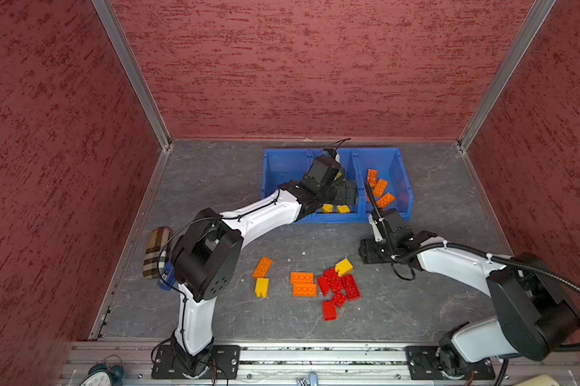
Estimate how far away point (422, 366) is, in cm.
74.9
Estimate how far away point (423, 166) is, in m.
1.170
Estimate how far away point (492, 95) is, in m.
1.067
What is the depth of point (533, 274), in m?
0.494
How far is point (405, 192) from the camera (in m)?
0.966
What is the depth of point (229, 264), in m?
0.513
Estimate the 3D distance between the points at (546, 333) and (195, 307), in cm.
53.9
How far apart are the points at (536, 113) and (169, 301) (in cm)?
116.2
